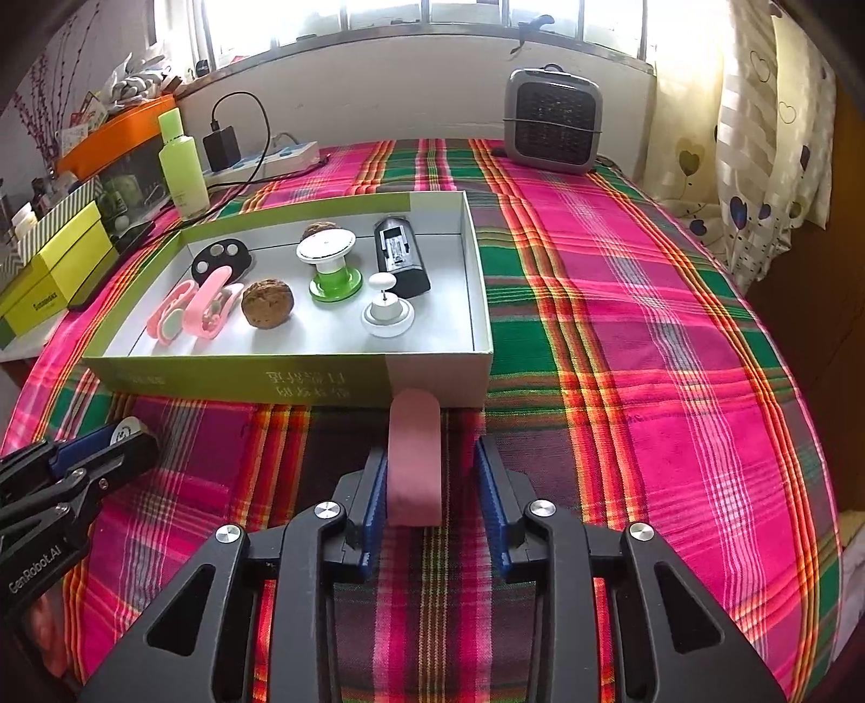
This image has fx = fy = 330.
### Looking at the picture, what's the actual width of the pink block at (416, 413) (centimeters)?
1.7

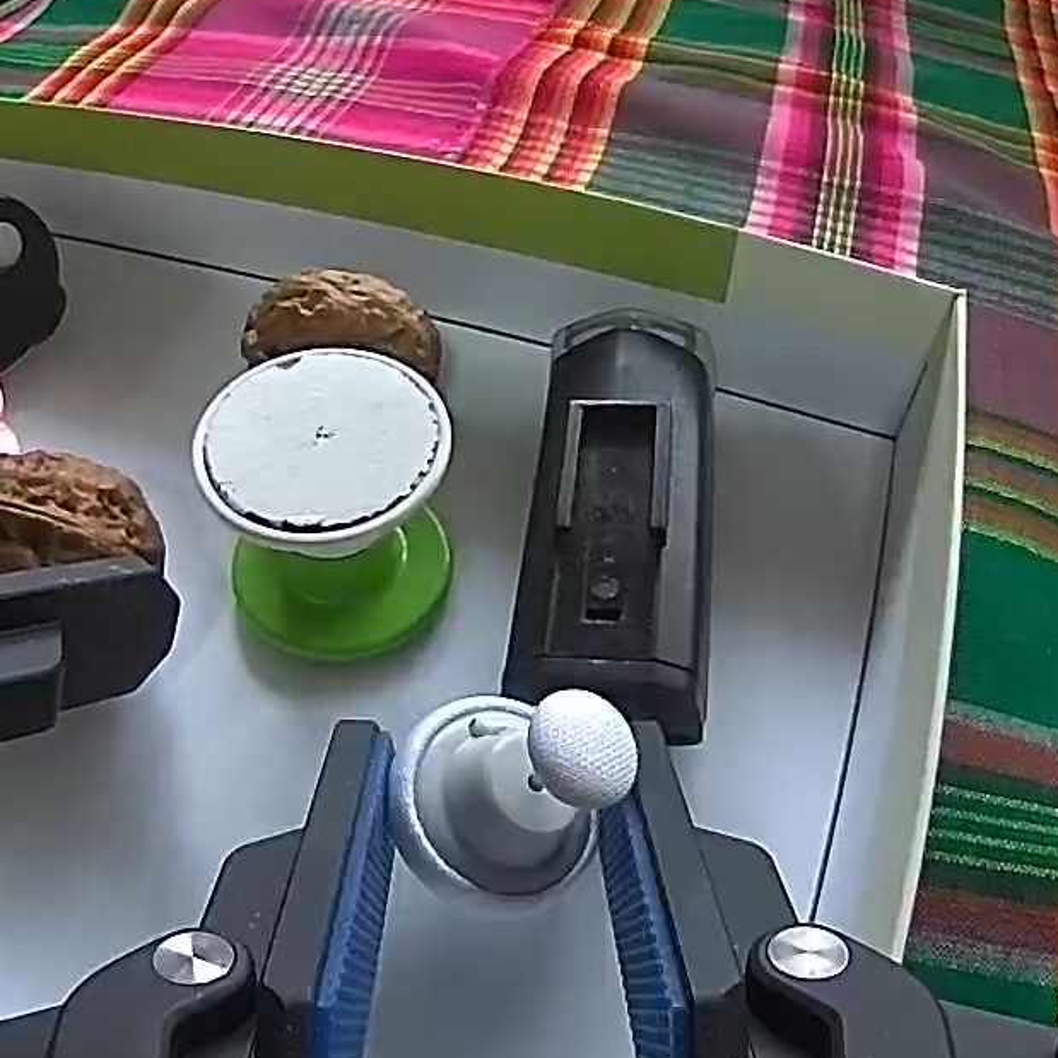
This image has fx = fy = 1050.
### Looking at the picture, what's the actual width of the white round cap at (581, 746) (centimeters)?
1.0

